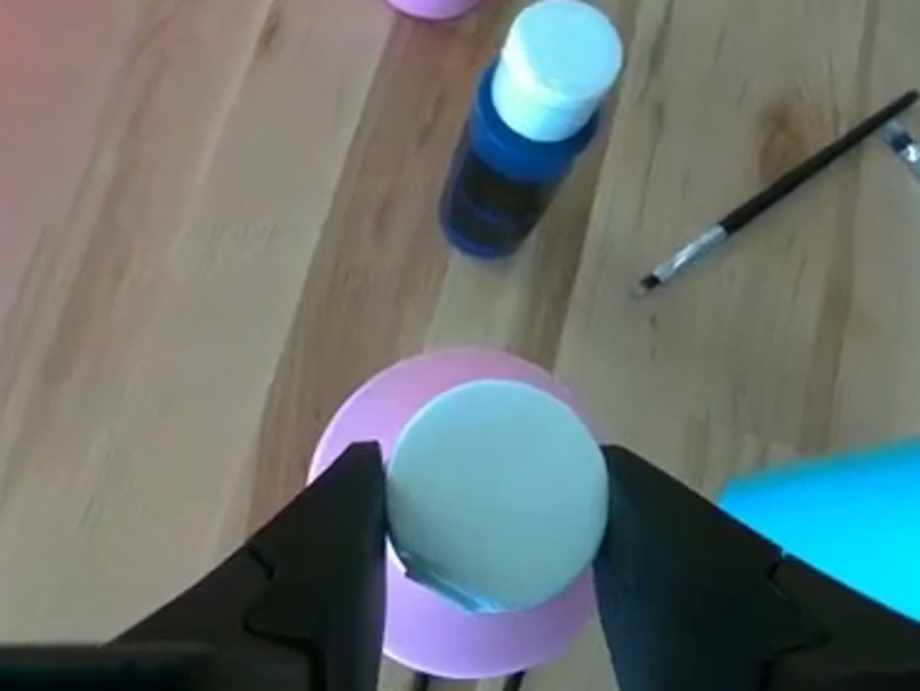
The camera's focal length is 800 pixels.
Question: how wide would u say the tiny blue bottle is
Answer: 3.0 centimeters.

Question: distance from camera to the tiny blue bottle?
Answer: 20.3 centimeters.

